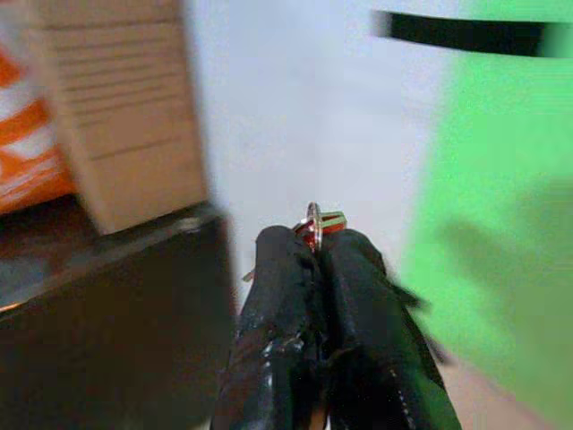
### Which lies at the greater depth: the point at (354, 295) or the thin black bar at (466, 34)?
the thin black bar at (466, 34)

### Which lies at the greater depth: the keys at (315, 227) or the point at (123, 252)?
the point at (123, 252)

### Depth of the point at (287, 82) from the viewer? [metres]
roughly 0.396 metres

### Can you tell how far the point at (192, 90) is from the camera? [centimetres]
roughly 54.2 centimetres

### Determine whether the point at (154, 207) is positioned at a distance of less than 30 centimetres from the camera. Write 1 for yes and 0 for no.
0

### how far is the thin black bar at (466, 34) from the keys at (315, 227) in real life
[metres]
roughly 0.220 metres

